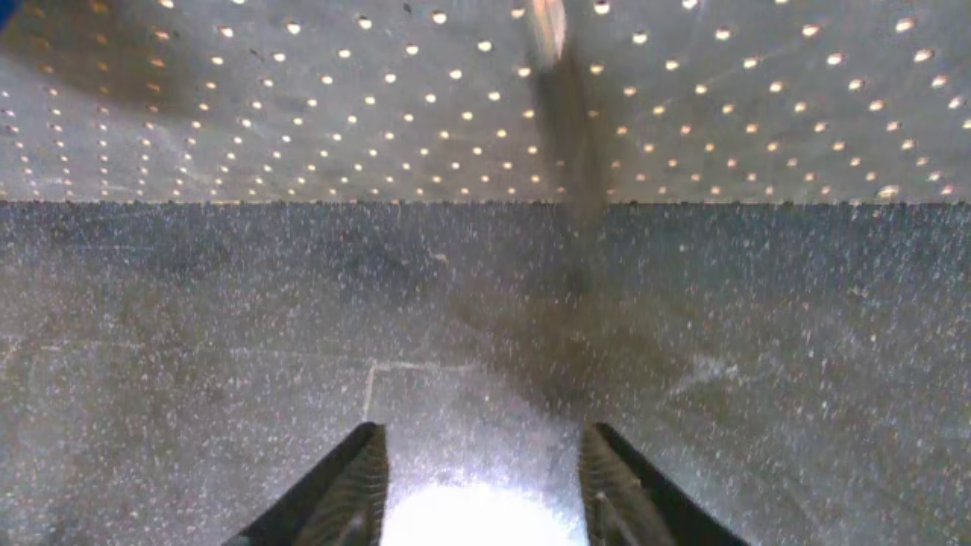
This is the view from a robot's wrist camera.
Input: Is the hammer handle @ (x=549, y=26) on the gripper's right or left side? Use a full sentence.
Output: The side of the gripper that the hammer handle @ (x=549, y=26) is on is the right.
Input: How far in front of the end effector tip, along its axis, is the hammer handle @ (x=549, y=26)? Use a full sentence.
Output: Ignoring sideways offset, the hammer handle @ (x=549, y=26) is ahead of the fingertips along the gripper's pointing direction by 0.112 m.
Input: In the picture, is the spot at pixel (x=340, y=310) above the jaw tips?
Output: Yes.
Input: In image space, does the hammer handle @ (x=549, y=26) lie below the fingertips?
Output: No.
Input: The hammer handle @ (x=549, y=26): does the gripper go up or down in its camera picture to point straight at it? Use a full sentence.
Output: For pointing at the hammer handle @ (x=549, y=26), the required shift in the wrist image is up.
